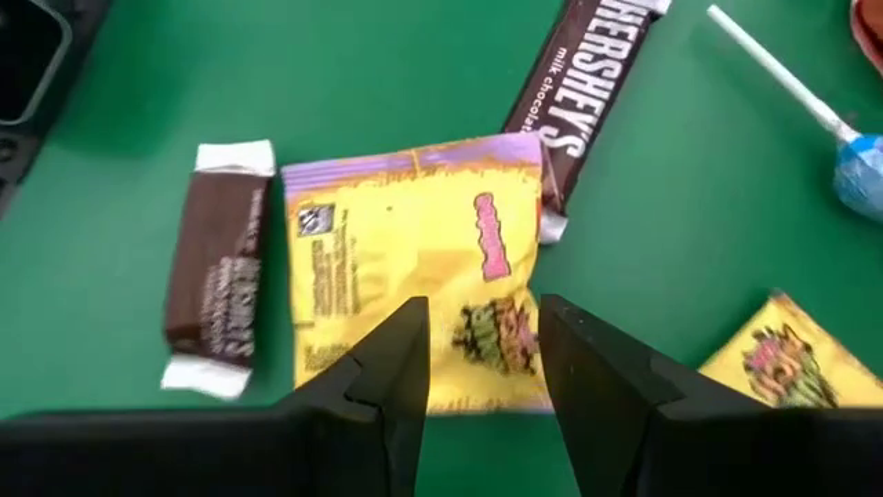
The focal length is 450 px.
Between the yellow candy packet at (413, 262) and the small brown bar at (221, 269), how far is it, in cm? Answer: Roughly 5.9 cm.
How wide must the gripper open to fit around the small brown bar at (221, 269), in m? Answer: About 0.026 m, judging by the image.
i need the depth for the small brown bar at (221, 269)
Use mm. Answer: Estimated at 133 mm.
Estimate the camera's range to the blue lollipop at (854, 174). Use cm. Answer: Around 11.5 cm.
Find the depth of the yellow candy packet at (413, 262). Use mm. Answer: About 121 mm from the camera.
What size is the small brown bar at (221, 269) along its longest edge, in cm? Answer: Best guess, 7.7 cm.
